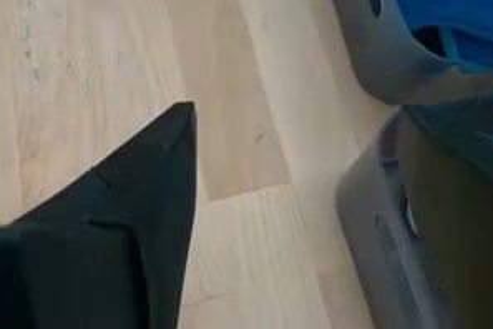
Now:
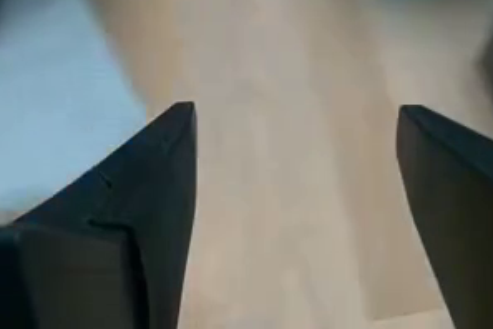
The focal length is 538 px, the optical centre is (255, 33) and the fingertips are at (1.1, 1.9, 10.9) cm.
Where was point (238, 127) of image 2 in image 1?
[84, 32]
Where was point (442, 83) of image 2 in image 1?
out of view
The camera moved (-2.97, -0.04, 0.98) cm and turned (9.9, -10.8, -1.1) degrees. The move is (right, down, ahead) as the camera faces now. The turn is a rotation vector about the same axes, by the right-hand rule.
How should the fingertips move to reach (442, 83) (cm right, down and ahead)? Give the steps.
Match in image 1: out of view, so can't triangulate
Estimated depth ≈ 34.8 cm
Right of the camera = (x - centre x) · depth / focal length = (442 - 255) · 34.8 / 538 = 12.1 cm
Down from the camera = (y - centre y) · depth / focal length = (83 - 33) · 34.8 / 538 = 3.2 cm
Offset = (right, down, depth) - fingertips = (12.1, 3.2, 34.8) - (1.1, 1.9, 10.9) = (11.0, 1.3, 23.9) cm
Between the fingers? no
